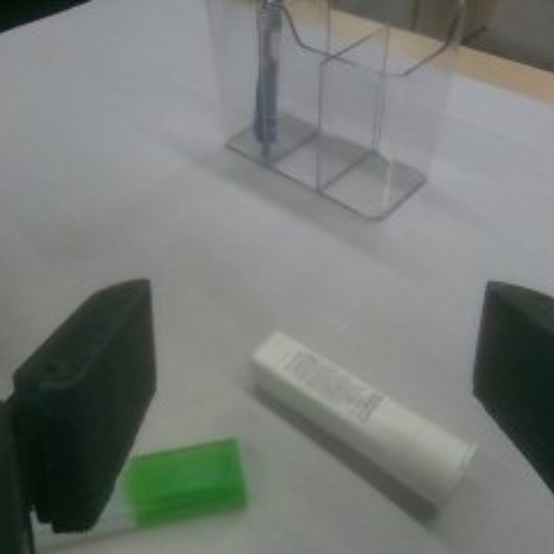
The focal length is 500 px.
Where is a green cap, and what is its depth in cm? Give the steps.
Position in the image: (183, 481)
Endpoints: (126, 494), (242, 472)
Size in pixels = √((242 - 126)² + (494 - 472)²) = 118 px
True size ≈ 4.1 cm
Depth = focal length · true size / size in pixels = 500 · 4.1 / 118 = 17.4 cm
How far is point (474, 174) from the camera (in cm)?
31.1
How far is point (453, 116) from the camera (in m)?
0.357
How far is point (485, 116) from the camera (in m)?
0.356
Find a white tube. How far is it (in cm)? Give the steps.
Position in the image: (423, 455)
Endpoints: (252, 356), (457, 477)
Size in pixels = √((457 - 252)² + (477 - 356)²) = 238 px
True size ≈ 8.5 cm
Depth = focal length · true size / size in pixels = 500 · 8.5 / 238 = 17.9 cm
